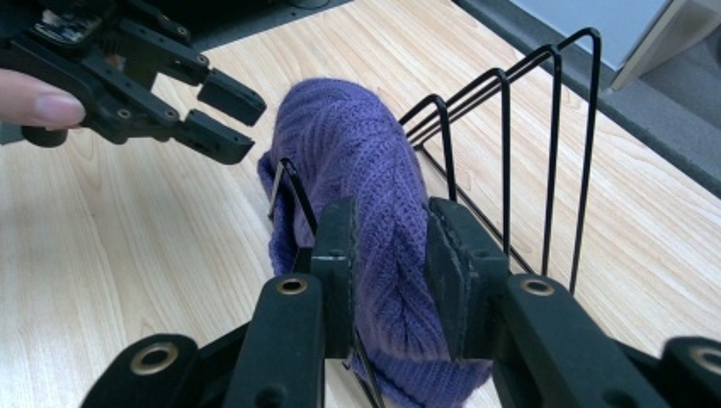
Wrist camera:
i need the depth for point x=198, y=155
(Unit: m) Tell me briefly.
I'd estimate 0.351 m.
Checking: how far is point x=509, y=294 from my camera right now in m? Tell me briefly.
Point x=509, y=294 sits about 0.067 m away.
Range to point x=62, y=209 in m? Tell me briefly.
I'd estimate 0.316 m.
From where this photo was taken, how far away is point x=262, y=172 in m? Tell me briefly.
Roughly 0.277 m from the viewpoint.
